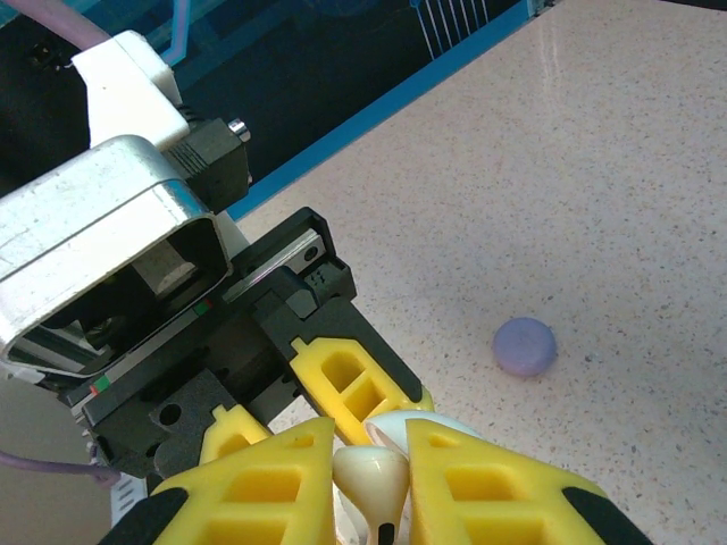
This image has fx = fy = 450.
### If I'm looking through this camera, how far away is the tabletop at (591,170)? Measure in cm.
45.9

### What is the depth separation between the spot at (540,523) and the spot at (657,118), the farther of the two? Measure in cm.
40.7

### If I'm looking through this camera, how far away is the spot at (163,190)? Measure in cm.
8.0

### Which object has the greater depth, the spot at (606,393) or the spot at (274,426)?
spot at (274,426)

### How far away does the spot at (662,150) sit from the point where this was shot? Measure in cm.
43.9

### Report the depth value at the spot at (437,361). Measure in cm.
40.0

### What's the distance between the tabletop at (591,170) and the spot at (163,190)? Measure in cm.
47.6

